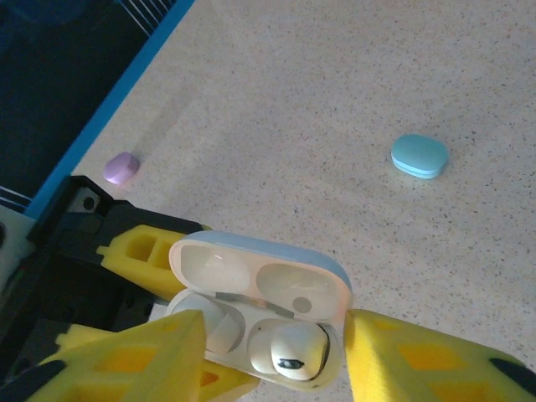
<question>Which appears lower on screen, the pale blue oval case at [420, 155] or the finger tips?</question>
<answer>the finger tips</answer>
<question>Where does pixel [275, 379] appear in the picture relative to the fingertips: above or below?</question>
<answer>below</answer>
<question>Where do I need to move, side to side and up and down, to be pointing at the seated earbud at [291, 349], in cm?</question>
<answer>right 0.5 centimeters / down 0.4 centimeters</answer>
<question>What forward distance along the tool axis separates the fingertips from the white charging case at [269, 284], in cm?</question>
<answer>approximately 1.0 centimeters</answer>
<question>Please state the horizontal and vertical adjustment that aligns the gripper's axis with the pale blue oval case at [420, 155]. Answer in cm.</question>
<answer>right 16.1 centimeters / down 3.7 centimeters</answer>
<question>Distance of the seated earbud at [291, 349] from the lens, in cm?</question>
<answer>approximately 9.1 centimeters</answer>
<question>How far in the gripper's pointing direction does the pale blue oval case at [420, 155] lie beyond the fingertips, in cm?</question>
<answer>approximately 27.4 centimeters</answer>
